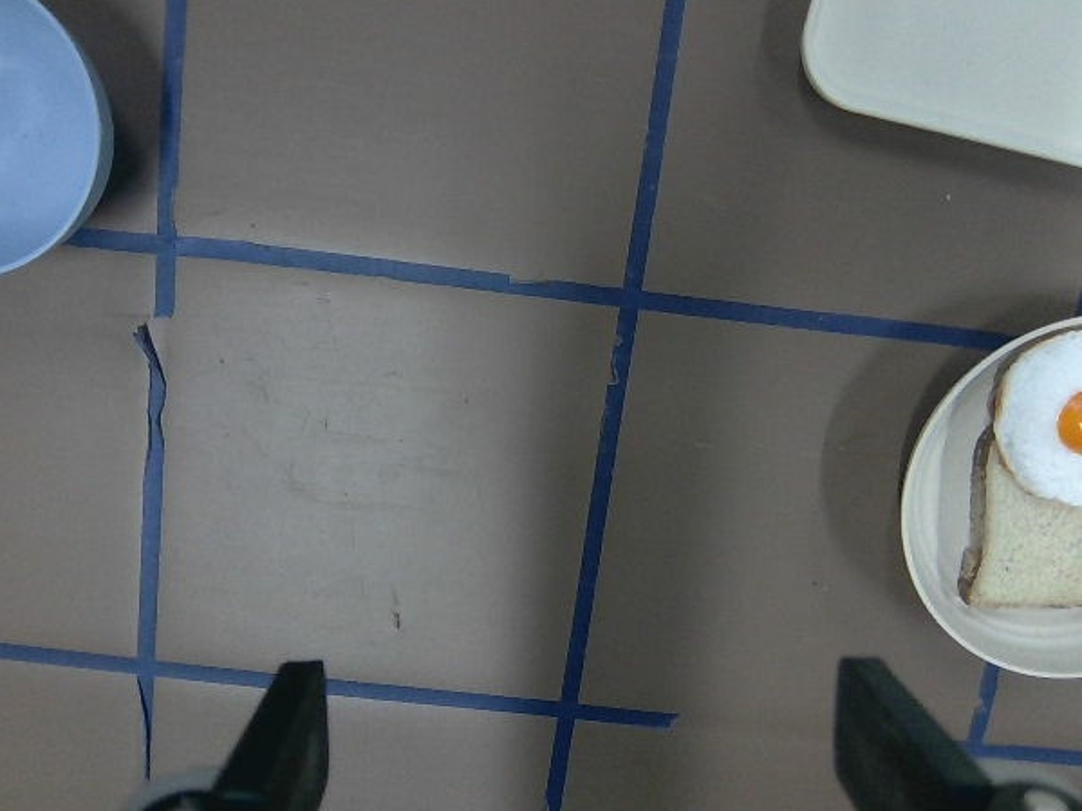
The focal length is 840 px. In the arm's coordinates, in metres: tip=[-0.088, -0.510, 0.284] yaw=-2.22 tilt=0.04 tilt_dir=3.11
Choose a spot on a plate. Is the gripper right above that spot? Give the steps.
Plate: at (1023, 640)
Going straight down, the gripper lands at: (524, 411)
Offset right in the image ≈ 0.271 m
Offset up in the image ≈ -0.134 m
Image right, in the arm's axes = (cos(yaw), sin(yaw)) = (cos(-2.22), sin(-2.22)) = (-0.605, -0.797)
Image up, in the arm's axes = (-sin(yaw), cos(yaw)) = (0.797, -0.605)
Move = offset right · image right + offset up · image up = 0.271 · (-0.605, -0.797) + (-0.134) · (0.797, -0.605) = (-0.271, -0.135) m
New position = tip + move = (-0.088, -0.510) + (-0.271, -0.135) = (-0.359, -0.645) m
Length of the move = √((-0.271)² + (-0.135)²) = 0.303 m
Lined up (within 0.02 m)? 0.303 ≥ 0.02, so no
